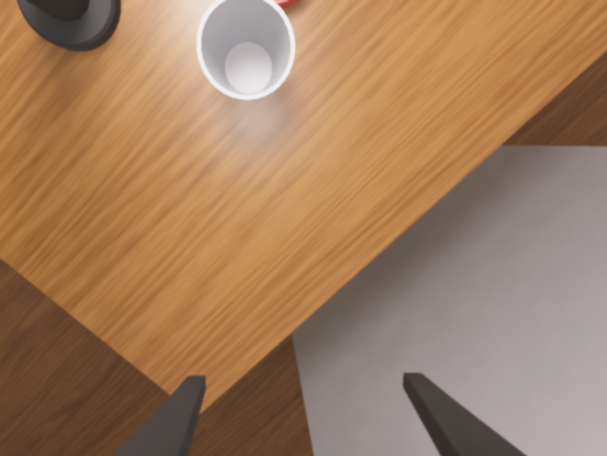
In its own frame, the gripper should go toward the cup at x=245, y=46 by 1.4 in to the left and 7.1 in up.
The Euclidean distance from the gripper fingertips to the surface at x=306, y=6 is 15.7 in.
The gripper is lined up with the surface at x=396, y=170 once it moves 5.0 in to the right and 2.3 in up.
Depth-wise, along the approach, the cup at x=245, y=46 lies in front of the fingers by 12.9 in.
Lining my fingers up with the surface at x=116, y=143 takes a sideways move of 6.8 in to the left.
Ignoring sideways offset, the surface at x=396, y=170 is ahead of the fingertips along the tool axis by 13.5 in.
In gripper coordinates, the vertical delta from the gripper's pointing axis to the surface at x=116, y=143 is 3.5 in up.
